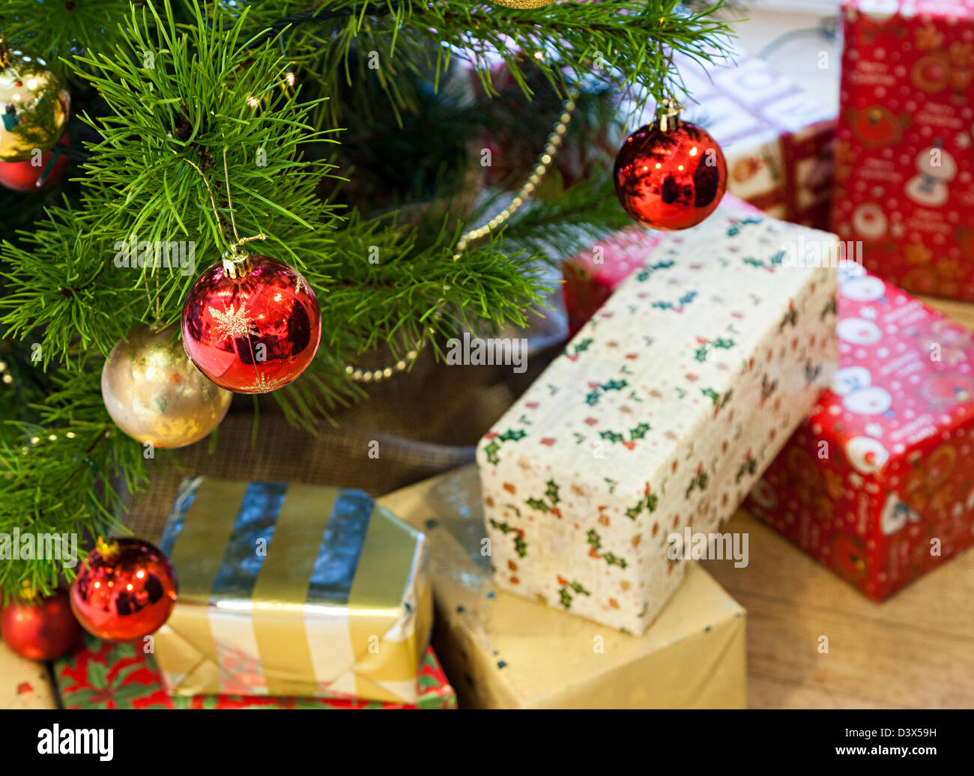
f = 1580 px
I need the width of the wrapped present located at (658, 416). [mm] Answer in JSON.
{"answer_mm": 141}
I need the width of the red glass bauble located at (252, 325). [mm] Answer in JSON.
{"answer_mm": 57}
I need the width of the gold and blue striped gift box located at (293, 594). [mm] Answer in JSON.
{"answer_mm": 149}
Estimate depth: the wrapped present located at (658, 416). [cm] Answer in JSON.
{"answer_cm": 94.1}
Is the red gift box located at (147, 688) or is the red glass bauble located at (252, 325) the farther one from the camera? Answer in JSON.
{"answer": "red gift box"}
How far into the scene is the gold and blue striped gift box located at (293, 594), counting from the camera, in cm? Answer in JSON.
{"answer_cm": 89.2}
